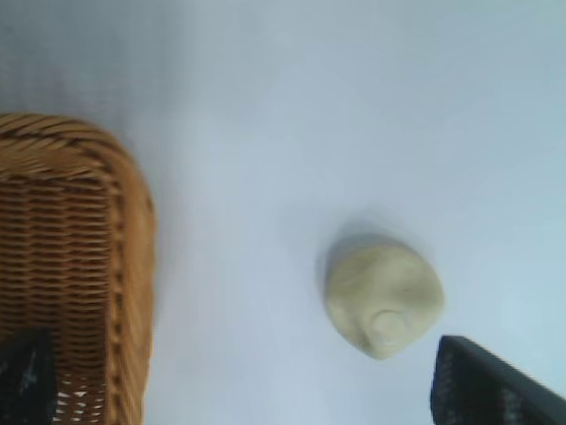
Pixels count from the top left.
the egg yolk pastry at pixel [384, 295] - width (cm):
6
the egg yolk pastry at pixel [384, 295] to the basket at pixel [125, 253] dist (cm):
13
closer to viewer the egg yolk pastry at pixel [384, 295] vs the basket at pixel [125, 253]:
basket
